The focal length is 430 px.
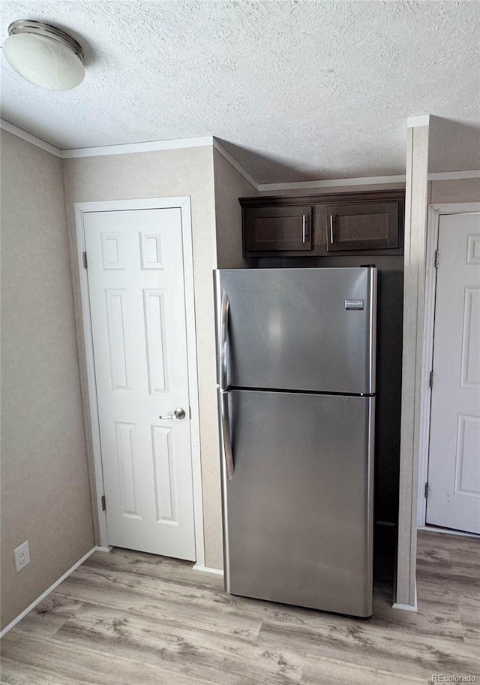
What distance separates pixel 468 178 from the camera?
2.64 meters

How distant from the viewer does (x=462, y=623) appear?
2057 millimetres

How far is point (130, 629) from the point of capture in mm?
2066

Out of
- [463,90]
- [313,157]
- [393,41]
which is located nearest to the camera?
[393,41]

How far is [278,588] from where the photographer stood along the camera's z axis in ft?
7.07

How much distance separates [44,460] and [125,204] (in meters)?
1.42

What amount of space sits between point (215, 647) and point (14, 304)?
1.84 meters

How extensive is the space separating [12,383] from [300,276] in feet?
4.73

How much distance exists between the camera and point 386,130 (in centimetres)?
205

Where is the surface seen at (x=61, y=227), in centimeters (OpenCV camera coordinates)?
(-99, -63, 238)

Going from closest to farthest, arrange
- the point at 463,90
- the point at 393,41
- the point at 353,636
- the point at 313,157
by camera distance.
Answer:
the point at 393,41 < the point at 463,90 < the point at 353,636 < the point at 313,157

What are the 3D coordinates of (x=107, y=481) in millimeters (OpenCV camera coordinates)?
(-804, 841, 2605)

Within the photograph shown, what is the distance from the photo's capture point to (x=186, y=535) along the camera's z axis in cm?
252

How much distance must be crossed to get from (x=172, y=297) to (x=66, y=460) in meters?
1.10

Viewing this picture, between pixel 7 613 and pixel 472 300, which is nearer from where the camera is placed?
pixel 7 613

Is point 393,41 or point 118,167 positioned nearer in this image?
point 393,41

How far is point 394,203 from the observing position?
2.37 metres

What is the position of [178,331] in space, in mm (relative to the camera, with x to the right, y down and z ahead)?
(-339, -60, 2350)

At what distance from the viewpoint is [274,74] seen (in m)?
1.50

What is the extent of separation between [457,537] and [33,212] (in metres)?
3.21

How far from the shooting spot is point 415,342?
1.99 metres

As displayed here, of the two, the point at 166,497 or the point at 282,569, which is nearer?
the point at 282,569

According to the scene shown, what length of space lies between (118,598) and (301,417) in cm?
139
